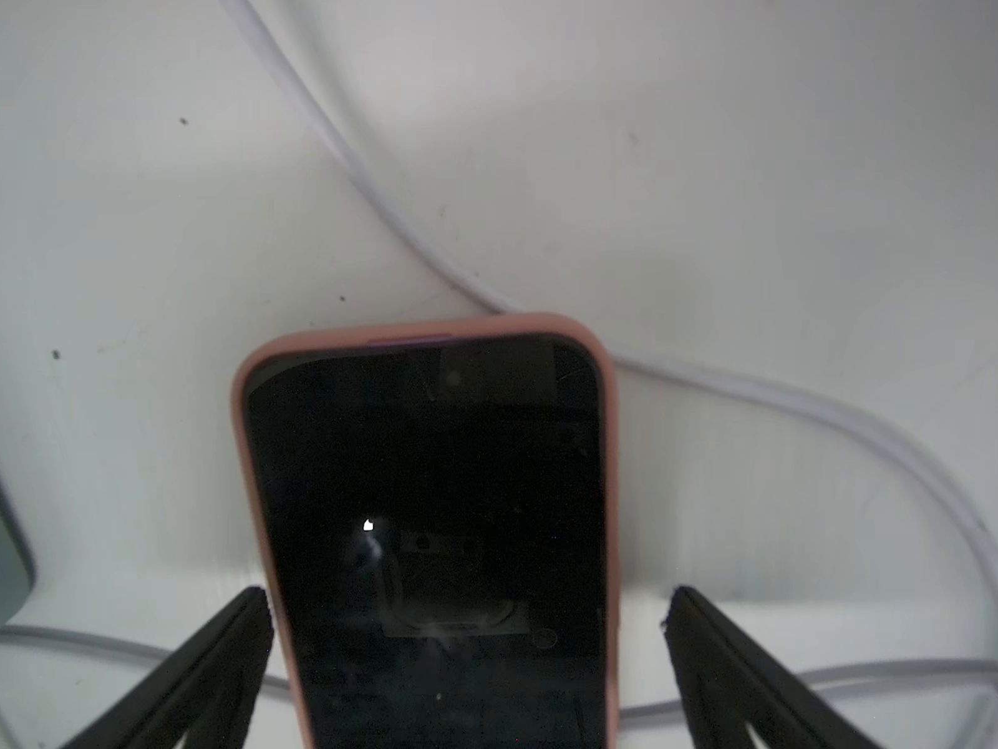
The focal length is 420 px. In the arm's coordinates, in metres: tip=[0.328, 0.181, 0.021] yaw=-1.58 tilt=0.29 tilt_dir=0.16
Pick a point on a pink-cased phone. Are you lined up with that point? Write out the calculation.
Pink-cased phone: pixel (428, 506)
Going straight down, the gripper lands at: (469, 608)
Error right in the image ≈ -0.008 m
Error up in the image ≈ 0.026 m
Image right, in the arm's axes = (cos(yaw), sin(yaw)) = (cos(-1.58), sin(-1.58)) = (-0.009, -1.000)
Image up, in the arm's axes = (-sin(yaw), cos(yaw)) = (1.000, -0.009)
Move = error right * image right + error up * image up = -0.008 * (-0.009, -1.000) + 0.026 * (1.000, -0.009) = (0.026, 0.008) m
New position = tip + move = (0.328, 0.181) + (0.026, 0.008) = (0.354, 0.189) m
Length of the move = sqrt(0.026^2 + 0.008^2) = 0.027 m
Lined up (within 0.02 m)? 0.027 >= 0.02, so no
